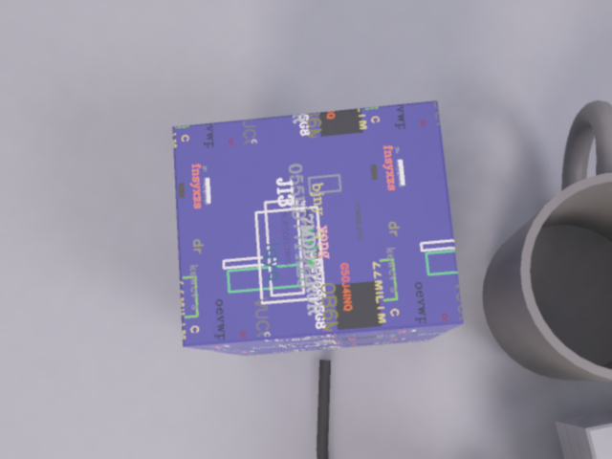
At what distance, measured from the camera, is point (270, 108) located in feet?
1.16

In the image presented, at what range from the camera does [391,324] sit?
215 mm

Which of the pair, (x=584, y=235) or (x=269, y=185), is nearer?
(x=269, y=185)

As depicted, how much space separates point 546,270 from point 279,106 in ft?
0.46

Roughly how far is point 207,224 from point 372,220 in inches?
1.91

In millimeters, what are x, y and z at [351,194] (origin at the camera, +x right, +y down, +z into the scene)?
(13, -10, 223)

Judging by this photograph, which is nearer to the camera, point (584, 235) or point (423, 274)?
point (423, 274)

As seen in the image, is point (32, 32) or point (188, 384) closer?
point (188, 384)

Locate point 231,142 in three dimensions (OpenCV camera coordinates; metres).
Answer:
(-0.022, -0.026, 0.228)

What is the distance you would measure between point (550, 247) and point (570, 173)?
0.114 ft

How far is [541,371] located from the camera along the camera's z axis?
307 millimetres

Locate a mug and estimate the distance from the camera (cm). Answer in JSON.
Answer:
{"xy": [561, 268], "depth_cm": 32.8}

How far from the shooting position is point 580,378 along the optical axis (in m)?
0.28

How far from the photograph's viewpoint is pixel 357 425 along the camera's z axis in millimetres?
326

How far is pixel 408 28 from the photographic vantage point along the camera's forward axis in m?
0.36

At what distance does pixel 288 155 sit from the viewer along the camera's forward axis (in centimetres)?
22.6

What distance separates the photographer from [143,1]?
1.213 ft

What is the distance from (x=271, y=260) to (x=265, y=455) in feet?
0.45
